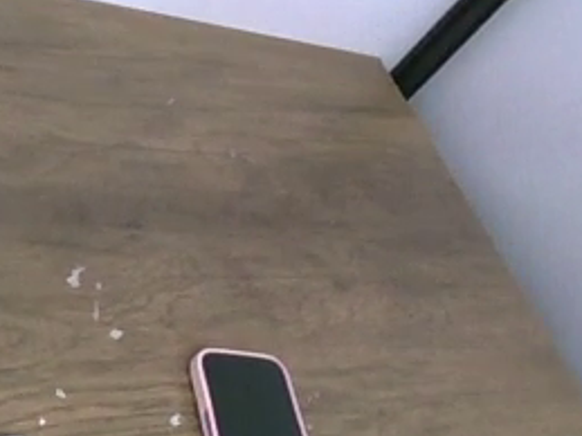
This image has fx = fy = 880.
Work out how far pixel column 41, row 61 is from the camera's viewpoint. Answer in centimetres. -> 67.2 centimetres
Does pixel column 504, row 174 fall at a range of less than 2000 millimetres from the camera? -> yes
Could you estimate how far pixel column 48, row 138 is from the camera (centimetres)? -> 62.5 centimetres
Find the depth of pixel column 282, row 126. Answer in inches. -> 32.2 inches
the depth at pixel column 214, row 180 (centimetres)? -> 71.1 centimetres
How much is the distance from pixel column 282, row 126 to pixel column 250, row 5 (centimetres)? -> 13.5 centimetres
